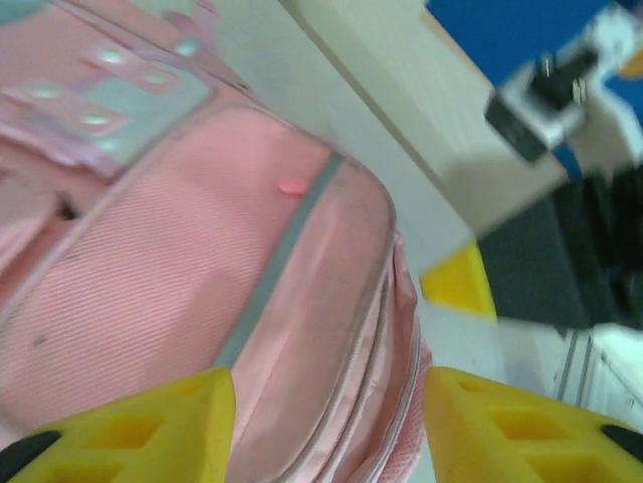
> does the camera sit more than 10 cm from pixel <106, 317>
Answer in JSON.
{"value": true}
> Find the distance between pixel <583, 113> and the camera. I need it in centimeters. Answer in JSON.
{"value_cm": 17.7}
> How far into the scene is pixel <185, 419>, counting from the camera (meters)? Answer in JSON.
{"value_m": 0.067}
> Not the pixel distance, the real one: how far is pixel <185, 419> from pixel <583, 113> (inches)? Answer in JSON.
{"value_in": 7.9}
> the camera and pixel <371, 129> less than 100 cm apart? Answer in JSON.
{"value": true}
